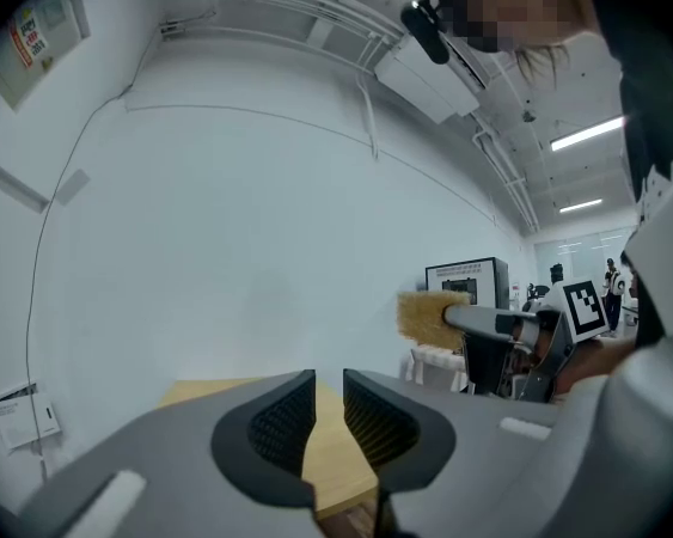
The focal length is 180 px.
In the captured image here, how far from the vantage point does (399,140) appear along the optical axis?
54.13 inches

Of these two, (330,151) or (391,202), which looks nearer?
(330,151)

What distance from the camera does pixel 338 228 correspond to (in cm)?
94.0

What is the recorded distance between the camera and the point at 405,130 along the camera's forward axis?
1467mm

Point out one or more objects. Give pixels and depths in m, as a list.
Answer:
- scrubber [426,317]: 0.197 m

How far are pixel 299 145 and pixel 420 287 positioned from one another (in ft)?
3.850

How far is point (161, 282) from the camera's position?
20.64 inches

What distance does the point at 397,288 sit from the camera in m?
1.075

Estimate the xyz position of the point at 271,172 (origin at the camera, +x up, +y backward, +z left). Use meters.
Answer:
(0.485, -0.811, 0.315)

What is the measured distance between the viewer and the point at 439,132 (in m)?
1.889

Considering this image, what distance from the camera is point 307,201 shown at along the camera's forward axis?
34.61 inches

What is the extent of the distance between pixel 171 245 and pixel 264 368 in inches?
25.56

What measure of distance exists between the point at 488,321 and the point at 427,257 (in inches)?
48.71

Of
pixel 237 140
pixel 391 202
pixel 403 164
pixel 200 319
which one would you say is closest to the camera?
pixel 200 319

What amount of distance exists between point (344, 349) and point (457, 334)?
2.488 feet

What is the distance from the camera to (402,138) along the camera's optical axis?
1.402 m

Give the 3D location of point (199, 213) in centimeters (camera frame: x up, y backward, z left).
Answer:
(24.6, -63.1, 57.8)

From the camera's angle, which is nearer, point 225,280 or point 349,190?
point 225,280
